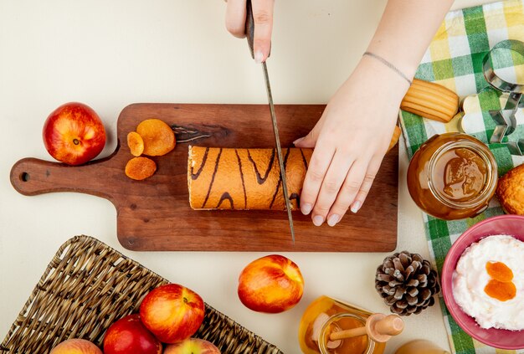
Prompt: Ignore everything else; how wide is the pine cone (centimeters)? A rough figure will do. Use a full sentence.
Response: To grasp the pine cone, the gripper must open about 7 centimetres.

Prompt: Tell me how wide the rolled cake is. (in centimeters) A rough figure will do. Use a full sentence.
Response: Side to side, the width of the rolled cake is about 6 centimetres.

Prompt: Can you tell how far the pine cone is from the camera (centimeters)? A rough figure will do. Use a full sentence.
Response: The distance between the lens and the pine cone is 83 centimetres.

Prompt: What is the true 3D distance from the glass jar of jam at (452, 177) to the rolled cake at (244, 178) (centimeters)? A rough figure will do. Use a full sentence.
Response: The estimated distance from the rolled cake at (244, 178) to the glass jar of jam at (452, 177) is 22 centimetres.

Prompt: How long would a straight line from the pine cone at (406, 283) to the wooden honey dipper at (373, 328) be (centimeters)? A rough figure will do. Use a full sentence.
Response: Measured point to point, the pine cone at (406, 283) and the wooden honey dipper at (373, 328) are 12 centimetres apart.

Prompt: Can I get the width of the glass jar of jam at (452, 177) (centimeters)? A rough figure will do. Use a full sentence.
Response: For the glass jar of jam at (452, 177), the width is 9 centimetres.

